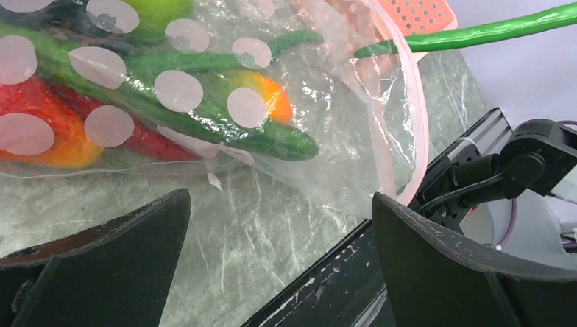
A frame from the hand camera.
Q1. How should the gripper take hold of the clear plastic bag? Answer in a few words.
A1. Gently, by its rim

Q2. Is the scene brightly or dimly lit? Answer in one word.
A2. Brightly

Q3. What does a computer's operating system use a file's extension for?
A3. It helps the system tell what type of file it is and which program should open it.

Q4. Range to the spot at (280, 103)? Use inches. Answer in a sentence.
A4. The distance between the lens and the spot at (280, 103) is 8.7in.

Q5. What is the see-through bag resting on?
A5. The bag is resting on a greyish marble-patterned surface.

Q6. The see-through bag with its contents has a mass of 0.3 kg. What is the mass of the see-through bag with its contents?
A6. The bag and its contents have a mass of 0.3 kg.

